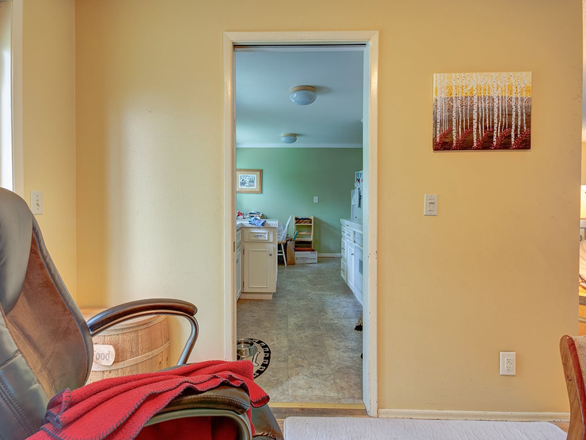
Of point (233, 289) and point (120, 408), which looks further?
point (233, 289)

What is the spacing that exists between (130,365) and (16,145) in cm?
114

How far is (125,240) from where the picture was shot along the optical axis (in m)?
1.51

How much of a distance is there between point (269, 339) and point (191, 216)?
1.40 meters

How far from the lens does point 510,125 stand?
5.13 ft

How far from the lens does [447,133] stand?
5.09 feet

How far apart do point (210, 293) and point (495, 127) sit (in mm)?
1796

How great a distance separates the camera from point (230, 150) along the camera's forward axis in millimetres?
1524

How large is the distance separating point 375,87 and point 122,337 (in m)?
1.83

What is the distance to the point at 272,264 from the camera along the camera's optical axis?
131 inches

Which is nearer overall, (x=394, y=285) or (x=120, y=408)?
(x=120, y=408)

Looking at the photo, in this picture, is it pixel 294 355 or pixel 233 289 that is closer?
pixel 233 289

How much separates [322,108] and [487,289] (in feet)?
9.21

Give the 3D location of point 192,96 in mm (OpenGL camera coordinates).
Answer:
(-573, 693, -1508)

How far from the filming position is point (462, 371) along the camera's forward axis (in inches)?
61.5

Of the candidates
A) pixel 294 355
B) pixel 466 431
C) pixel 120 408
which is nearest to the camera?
pixel 120 408

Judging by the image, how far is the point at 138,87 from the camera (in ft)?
4.92

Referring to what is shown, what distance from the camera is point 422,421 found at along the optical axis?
151 cm

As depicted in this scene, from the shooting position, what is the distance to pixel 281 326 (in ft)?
8.67

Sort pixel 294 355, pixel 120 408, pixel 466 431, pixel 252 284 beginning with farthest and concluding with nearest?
pixel 252 284
pixel 294 355
pixel 466 431
pixel 120 408

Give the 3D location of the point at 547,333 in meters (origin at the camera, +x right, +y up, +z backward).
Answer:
(1.36, -0.61, -1.58)

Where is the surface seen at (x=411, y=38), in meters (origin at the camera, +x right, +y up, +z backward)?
(0.62, 0.97, -1.54)

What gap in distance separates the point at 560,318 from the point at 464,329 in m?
0.50
